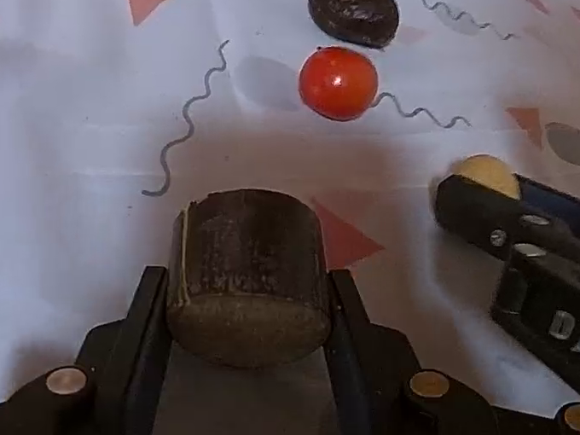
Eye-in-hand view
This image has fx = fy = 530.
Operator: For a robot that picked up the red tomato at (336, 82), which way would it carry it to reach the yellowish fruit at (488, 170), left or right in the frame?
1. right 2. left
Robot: 1. right
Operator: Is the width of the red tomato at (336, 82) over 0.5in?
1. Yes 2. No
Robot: 1. Yes
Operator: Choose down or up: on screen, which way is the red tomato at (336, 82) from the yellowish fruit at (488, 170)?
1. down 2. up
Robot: 2. up
